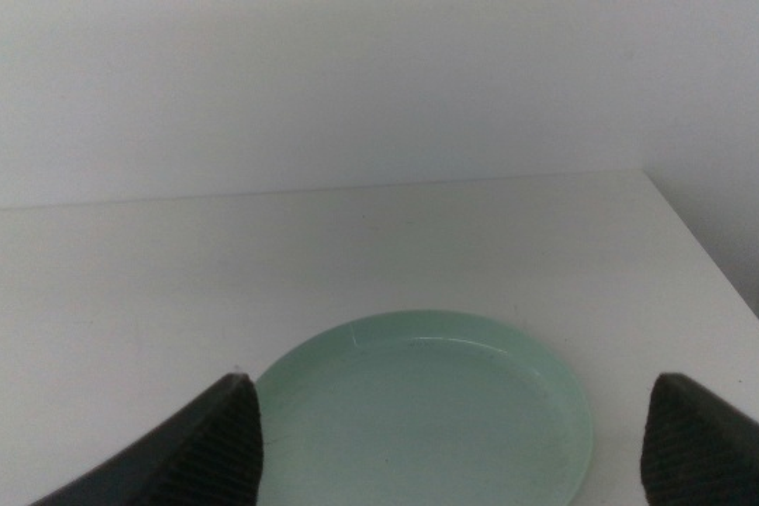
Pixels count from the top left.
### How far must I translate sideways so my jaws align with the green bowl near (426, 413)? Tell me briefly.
3 millimeters left, approximately.

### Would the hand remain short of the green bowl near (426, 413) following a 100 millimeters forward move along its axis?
Yes

